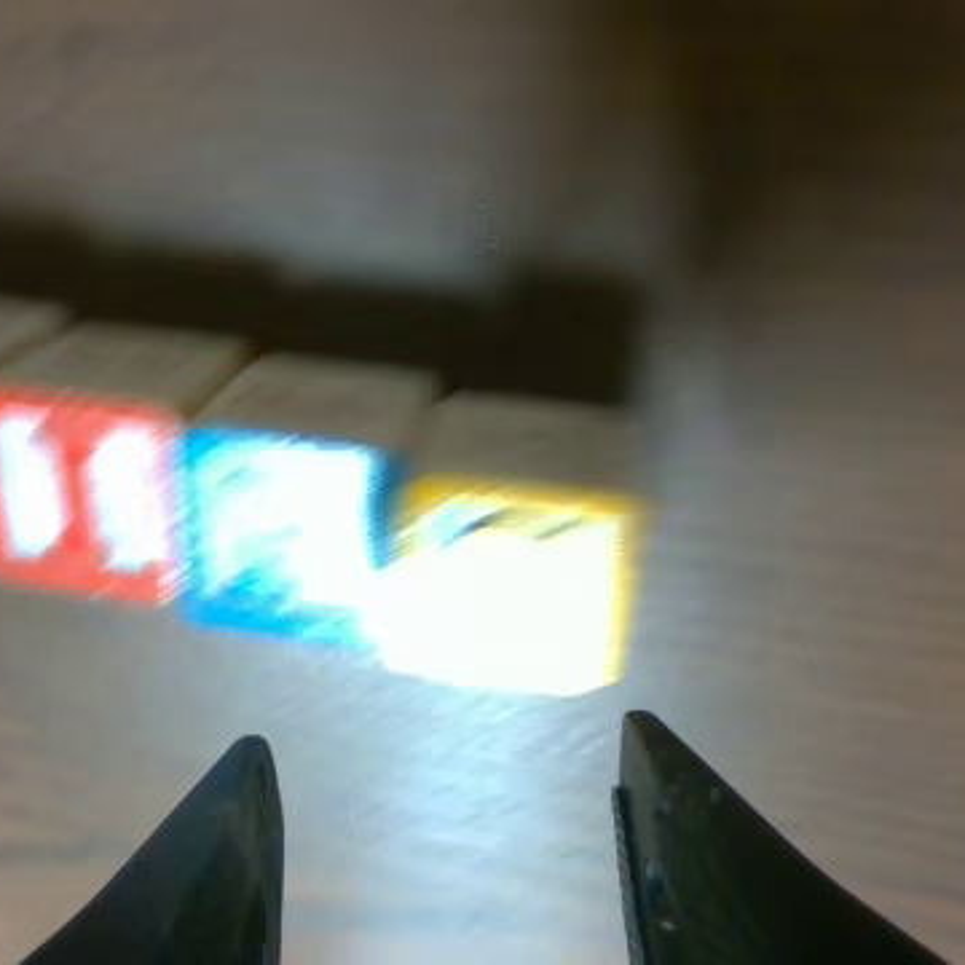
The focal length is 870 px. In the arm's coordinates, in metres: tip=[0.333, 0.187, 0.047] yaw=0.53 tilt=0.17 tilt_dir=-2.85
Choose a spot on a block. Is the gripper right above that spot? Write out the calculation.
Block: at (76, 414)
Spot straight below the gripper: (455, 658)
Error right in the picture ≈ -0.052 m
Error up in the picture ≈ 0.033 m
Picture right, in the arm's axes = (cos(yaw), sin(yaw)) = (cos(0.53), sin(0.53)) = (0.863, 0.506)
Picture up, in the arm's axes = (-sin(yaw), cos(yaw)) = (-0.506, 0.863)
Move = error right · picture right + error up · picture up = -0.052 · (0.863, 0.506) + 0.033 · (-0.506, 0.863) = (-0.062, 0.002) m
Target = tip + move = (0.333, 0.187) + (-0.062, 0.002) = (0.271, 0.189) m
Distance to move = √((-0.062)² + 0.002²) = 0.062 m
Lined up (within 0.02 m)? 0.062 ≥ 0.02, so no
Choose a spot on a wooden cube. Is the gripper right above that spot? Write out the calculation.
Wooden cube: at (298, 440)
Spot straight below the gripper: (455, 658)
Error right in the picture ≈ -0.021 m
Error up in the picture ≈ 0.031 m
Picture right, in the arm's axes = (cos(yaw), sin(yaw)) = (cos(0.53), sin(0.53)) = (0.863, 0.506)
Picture up, in the arm's axes = (-sin(yaw), cos(yaw)) = (-0.506, 0.863)
Move = error right · picture right + error up · picture up = -0.021 · (0.863, 0.506) + 0.031 · (-0.506, 0.863) = (-0.034, 0.016) m
Target = tip + move = (0.333, 0.187) + (-0.034, 0.016) = (0.299, 0.203) m
Distance to move = √((-0.034)² + 0.016²) = 0.038 m
Lined up (within 0.02 m)? 0.038 ≥ 0.02, so no
